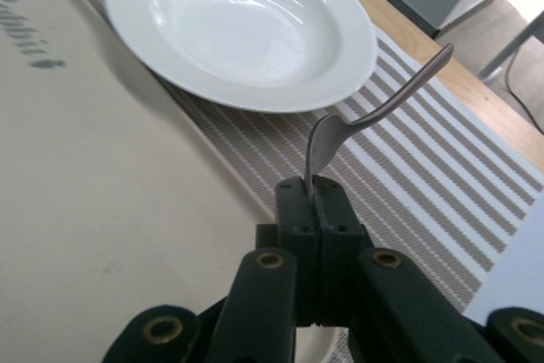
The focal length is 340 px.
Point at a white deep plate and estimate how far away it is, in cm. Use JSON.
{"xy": [265, 54], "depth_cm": 27.8}
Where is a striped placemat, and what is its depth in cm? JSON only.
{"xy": [442, 185], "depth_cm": 27.3}
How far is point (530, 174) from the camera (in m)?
0.31
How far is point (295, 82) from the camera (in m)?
0.26
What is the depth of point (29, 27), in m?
0.24
